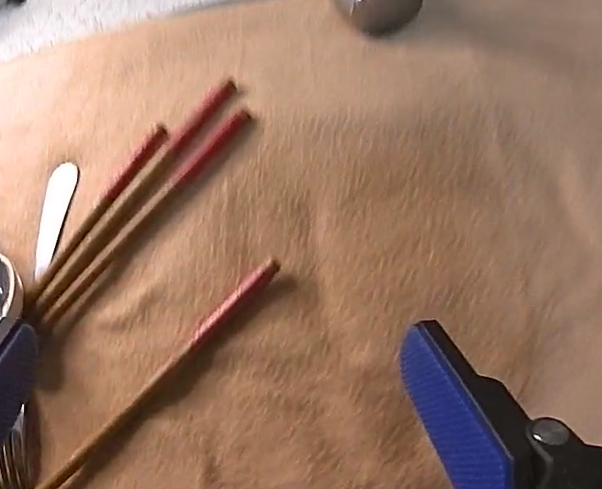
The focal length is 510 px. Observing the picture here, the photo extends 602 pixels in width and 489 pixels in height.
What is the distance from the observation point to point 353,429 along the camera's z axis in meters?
0.18

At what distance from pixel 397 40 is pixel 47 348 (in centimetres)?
22.6

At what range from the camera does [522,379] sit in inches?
6.75

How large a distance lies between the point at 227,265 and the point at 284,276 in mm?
25

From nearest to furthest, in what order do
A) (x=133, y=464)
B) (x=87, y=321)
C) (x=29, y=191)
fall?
(x=133, y=464)
(x=87, y=321)
(x=29, y=191)

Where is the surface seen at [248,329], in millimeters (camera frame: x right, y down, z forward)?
(-20, 34, 198)

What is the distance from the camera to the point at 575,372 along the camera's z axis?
0.550ft

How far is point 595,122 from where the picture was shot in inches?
7.97

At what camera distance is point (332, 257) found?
205 mm

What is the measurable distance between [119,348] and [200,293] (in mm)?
43

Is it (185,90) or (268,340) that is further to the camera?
(185,90)

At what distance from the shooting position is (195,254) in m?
0.21

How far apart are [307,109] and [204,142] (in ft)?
0.17

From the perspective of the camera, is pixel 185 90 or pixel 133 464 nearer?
pixel 133 464

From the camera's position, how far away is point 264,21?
0.867 ft

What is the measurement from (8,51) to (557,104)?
16.72 inches

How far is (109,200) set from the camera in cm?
22.9

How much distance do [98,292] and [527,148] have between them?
202mm

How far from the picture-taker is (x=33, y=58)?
0.949 feet

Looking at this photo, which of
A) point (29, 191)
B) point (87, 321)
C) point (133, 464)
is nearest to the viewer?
point (133, 464)

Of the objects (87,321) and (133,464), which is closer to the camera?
(133,464)

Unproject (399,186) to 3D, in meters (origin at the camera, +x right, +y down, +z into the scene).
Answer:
(0.042, -0.023, 0.210)

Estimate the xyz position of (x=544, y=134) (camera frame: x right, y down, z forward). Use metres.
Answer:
(0.111, -0.045, 0.206)
